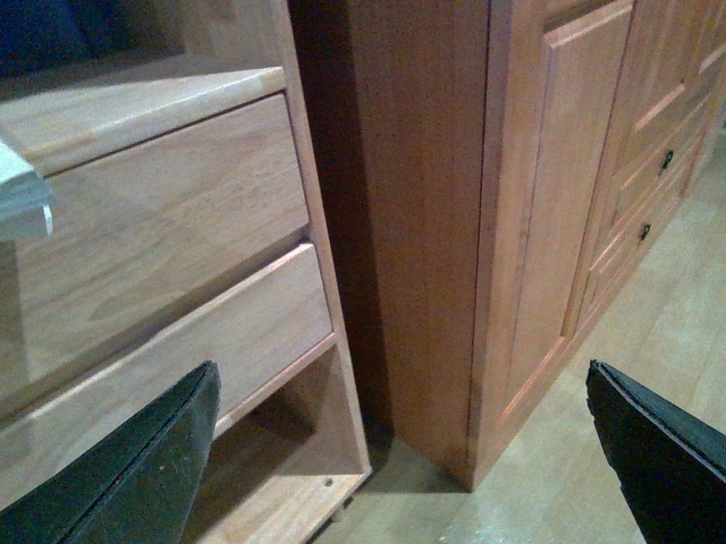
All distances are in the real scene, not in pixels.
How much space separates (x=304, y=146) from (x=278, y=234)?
0.279 ft

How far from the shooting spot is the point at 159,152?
1.055 ft

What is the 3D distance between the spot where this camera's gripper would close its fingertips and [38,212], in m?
0.224

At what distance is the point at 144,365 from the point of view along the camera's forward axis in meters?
0.382

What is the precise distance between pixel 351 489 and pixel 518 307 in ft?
1.333

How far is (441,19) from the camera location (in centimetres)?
38.6

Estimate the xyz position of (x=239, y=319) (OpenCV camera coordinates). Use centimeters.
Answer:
(-11.9, 4.0, 43.8)

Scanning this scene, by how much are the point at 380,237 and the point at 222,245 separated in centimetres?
25.3

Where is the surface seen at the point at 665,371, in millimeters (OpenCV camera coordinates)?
(667, 207, 988)

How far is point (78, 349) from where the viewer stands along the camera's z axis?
0.334 metres

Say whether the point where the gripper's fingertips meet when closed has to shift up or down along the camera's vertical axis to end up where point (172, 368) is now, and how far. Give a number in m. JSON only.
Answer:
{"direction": "down", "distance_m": 0.060}

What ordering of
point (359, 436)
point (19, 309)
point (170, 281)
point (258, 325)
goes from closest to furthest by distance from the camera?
point (19, 309) < point (170, 281) < point (258, 325) < point (359, 436)

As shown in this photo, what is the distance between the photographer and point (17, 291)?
29.0 cm

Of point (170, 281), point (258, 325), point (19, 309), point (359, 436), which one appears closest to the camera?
point (19, 309)

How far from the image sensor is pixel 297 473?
2.527 ft

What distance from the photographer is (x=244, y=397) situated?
483 mm

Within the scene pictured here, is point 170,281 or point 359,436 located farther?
point 359,436

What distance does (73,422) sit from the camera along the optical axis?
1.162 ft

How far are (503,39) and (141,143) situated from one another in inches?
11.46

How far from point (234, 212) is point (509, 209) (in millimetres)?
283

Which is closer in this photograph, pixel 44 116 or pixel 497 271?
pixel 44 116

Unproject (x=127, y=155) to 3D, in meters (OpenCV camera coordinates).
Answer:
(-0.161, -0.083, 0.307)

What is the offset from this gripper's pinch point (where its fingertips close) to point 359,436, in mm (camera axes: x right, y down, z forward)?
(-14, 228, 606)

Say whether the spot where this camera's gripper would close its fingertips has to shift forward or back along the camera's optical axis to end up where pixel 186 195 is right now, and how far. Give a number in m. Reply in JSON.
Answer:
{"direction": "forward", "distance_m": 0.248}

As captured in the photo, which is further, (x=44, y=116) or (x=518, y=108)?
(x=518, y=108)

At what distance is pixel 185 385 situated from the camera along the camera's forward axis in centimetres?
8.8

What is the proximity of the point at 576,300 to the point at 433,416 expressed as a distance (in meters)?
0.349
